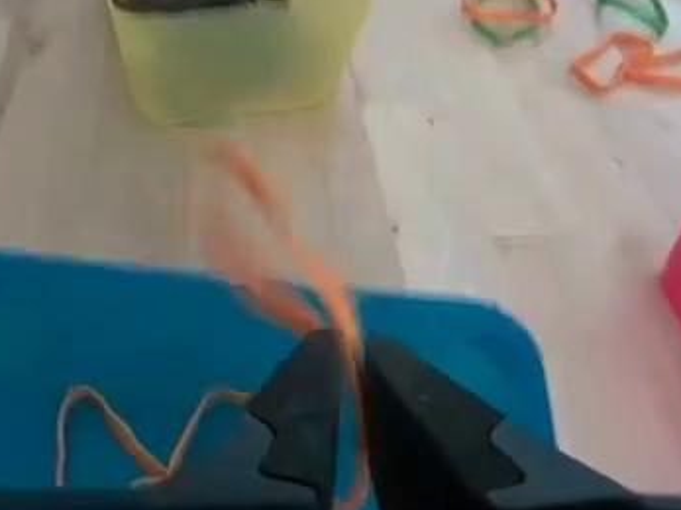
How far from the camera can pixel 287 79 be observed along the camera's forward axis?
1.059 feet

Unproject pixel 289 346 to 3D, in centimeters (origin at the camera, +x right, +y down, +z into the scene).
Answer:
(-1.8, 3.1, 21.8)

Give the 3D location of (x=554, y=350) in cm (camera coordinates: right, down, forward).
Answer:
(8.7, 3.9, 26.8)

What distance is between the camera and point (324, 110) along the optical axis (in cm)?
34.6

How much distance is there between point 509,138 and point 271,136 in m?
0.128

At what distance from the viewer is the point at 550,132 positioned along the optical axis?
35.8 centimetres

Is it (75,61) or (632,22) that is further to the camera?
(632,22)

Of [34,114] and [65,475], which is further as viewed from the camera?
[34,114]

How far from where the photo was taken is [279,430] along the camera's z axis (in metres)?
0.069

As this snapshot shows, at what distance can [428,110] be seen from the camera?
0.357 metres

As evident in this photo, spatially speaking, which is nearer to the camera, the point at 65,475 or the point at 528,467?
the point at 528,467

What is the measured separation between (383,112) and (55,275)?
8.43 inches

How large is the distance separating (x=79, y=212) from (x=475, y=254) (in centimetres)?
18.1

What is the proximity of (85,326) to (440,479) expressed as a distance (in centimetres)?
16.8

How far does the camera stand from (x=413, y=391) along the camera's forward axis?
82mm

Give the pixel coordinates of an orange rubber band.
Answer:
[291,291]

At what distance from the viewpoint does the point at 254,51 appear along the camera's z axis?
30.0cm

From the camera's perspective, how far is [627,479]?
0.236 metres
